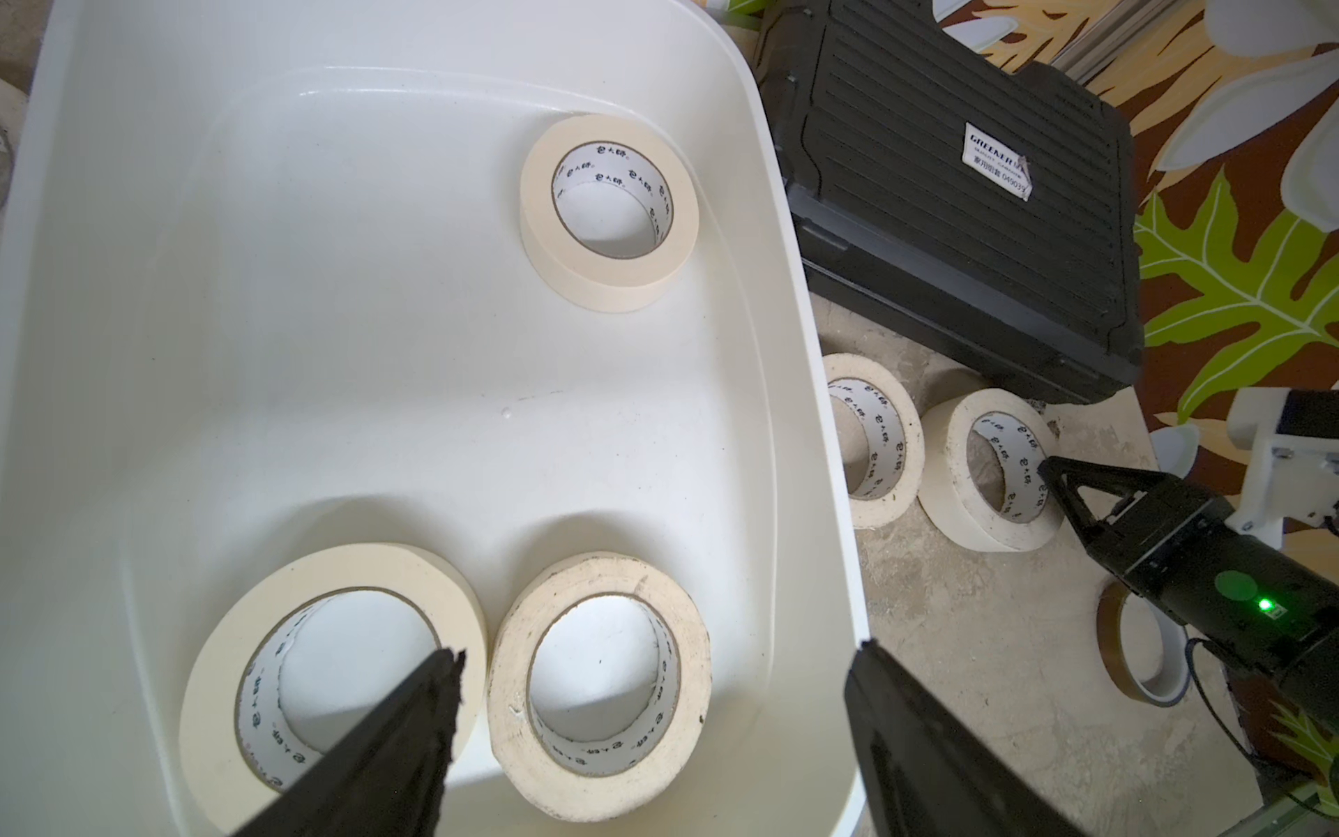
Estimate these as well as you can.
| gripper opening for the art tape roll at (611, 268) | 11.6cm. |
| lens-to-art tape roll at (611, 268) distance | 29.2cm. |
